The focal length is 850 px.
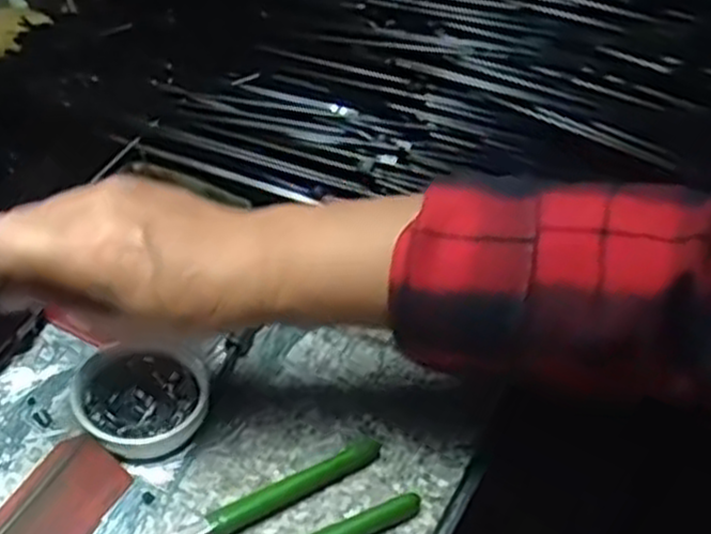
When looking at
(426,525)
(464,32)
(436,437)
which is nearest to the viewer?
(426,525)

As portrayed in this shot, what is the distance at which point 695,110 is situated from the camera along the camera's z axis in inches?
20.37

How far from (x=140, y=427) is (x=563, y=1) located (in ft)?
1.199

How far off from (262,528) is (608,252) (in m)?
0.206

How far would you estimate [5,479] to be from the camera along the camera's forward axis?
42.2 centimetres

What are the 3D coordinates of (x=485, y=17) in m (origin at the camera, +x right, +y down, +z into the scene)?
(0.080, -0.154, 0.564)

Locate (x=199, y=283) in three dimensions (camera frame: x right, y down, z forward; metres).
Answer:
(-0.065, 0.007, 0.354)

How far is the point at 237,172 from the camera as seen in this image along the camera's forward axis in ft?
1.731

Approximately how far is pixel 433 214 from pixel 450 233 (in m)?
0.010

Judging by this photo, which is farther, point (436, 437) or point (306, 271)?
point (436, 437)

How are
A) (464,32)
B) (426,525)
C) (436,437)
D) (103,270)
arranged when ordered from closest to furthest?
1. (103,270)
2. (426,525)
3. (436,437)
4. (464,32)

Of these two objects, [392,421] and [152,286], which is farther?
[392,421]

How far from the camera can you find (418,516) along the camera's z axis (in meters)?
0.423

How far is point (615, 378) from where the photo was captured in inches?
14.39

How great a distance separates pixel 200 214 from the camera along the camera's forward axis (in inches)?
14.57

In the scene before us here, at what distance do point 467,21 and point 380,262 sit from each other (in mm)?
259

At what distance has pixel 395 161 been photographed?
51.8 centimetres

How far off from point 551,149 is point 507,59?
6.2 centimetres

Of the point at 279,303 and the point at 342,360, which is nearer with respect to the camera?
the point at 279,303

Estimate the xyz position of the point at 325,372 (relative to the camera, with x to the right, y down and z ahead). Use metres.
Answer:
(-0.018, 0.062, 0.497)

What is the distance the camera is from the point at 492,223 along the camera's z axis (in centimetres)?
35.7

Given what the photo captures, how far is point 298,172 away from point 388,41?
0.341 feet

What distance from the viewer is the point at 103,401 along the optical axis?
0.452m
